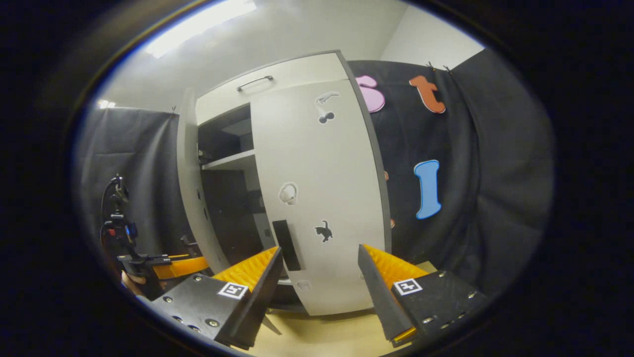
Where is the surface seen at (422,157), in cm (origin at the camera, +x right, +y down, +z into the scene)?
(46.9, -12.3, 60.9)

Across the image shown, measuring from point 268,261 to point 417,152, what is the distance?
0.730 meters

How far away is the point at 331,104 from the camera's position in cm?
34.6

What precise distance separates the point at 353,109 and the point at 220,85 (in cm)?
46.9

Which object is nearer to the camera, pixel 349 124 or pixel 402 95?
pixel 349 124

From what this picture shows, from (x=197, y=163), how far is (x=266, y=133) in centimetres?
25.1

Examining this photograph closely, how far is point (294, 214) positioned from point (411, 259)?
2.386 ft

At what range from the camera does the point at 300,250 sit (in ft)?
1.226

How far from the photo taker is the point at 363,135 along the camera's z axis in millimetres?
339

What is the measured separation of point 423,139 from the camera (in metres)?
0.602

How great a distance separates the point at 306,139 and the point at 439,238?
0.856 m

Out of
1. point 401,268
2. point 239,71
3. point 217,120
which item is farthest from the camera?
point 239,71

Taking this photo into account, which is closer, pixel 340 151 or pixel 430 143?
pixel 340 151

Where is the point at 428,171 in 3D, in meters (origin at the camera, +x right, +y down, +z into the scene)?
(0.501, -0.050, 0.609)

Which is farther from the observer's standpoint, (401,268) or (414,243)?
(414,243)

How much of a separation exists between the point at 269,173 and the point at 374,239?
315mm

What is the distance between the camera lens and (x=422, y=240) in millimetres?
640

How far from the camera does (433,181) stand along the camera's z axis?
608mm

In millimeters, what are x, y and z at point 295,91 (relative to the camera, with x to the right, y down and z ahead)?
(-60, -264, 354)

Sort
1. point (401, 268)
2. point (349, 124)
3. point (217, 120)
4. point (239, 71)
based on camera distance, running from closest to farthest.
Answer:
point (401, 268) < point (349, 124) < point (217, 120) < point (239, 71)

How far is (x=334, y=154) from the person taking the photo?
35.0cm

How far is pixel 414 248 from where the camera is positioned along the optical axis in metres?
0.649

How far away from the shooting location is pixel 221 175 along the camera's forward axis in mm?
513
